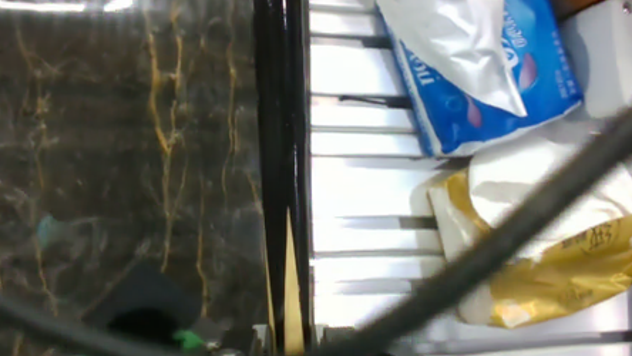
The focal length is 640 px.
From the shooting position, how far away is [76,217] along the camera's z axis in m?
0.355

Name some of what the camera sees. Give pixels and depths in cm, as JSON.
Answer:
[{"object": "blue tissue pack", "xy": [469, 37], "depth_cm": 37.2}, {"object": "yellow packet", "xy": [554, 244], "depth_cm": 38.2}]

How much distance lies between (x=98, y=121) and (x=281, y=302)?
244 mm

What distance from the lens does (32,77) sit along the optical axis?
35.3cm

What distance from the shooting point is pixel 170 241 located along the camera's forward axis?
368 mm

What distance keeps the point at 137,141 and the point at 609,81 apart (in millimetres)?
284

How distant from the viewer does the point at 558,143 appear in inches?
16.23

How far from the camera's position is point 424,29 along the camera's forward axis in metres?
0.381

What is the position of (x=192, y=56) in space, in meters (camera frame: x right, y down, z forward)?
(-0.073, -0.073, 0.380)

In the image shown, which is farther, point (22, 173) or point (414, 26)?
point (414, 26)

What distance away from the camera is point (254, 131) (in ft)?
1.271

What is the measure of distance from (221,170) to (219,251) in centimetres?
4.8

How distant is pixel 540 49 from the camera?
39.6 centimetres

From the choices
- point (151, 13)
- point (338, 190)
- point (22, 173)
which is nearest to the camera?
point (22, 173)

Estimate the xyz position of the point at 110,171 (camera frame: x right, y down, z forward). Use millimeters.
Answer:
(-116, -4, 362)

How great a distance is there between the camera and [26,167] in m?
0.349

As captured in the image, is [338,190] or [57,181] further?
[338,190]

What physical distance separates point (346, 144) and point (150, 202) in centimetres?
12.6
